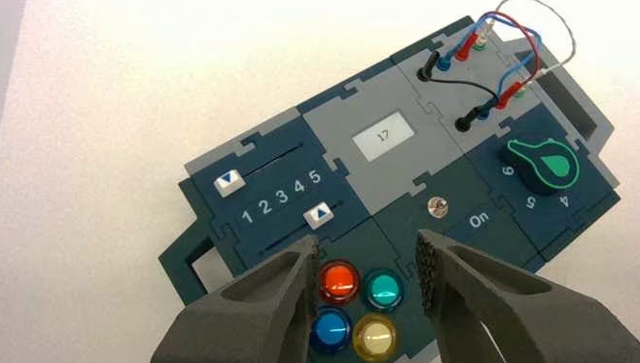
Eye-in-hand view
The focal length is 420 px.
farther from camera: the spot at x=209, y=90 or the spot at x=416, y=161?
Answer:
spot at x=209, y=90
